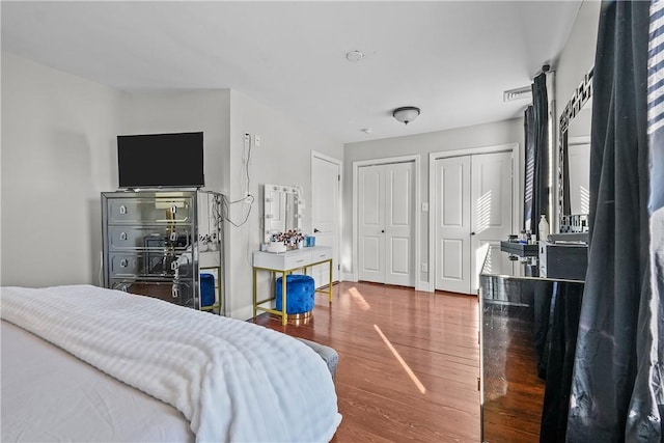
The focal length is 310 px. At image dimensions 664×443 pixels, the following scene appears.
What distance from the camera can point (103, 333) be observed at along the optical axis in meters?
1.02

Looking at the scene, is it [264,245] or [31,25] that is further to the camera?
[264,245]

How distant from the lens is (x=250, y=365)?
0.86 m

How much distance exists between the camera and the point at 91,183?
291 centimetres

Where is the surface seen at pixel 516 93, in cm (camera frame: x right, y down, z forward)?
(183, -127, 304)

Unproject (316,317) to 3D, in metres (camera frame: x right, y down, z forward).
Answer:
(-0.16, 1.06, 3.34)

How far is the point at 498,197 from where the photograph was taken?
4.10 meters

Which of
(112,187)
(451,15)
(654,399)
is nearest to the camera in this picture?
(654,399)

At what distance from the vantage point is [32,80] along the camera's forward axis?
8.23 feet

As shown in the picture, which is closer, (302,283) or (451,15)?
(451,15)

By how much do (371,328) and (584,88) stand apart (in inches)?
96.5

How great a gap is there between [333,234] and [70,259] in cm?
328

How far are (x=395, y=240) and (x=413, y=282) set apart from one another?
707 mm

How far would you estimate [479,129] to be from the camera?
4.16 meters

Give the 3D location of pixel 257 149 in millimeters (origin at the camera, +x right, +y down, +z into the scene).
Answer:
(-828, -799, 3406)

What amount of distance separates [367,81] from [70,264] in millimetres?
3197

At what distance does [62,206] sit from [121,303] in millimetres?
1923

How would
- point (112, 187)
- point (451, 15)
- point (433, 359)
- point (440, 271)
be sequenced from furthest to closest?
point (440, 271) > point (112, 187) > point (433, 359) > point (451, 15)

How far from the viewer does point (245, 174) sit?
128 inches

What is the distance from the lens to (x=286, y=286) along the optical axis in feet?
10.6

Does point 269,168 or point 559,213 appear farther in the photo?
point 269,168

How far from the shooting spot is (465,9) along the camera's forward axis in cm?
190

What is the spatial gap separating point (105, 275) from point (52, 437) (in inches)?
104
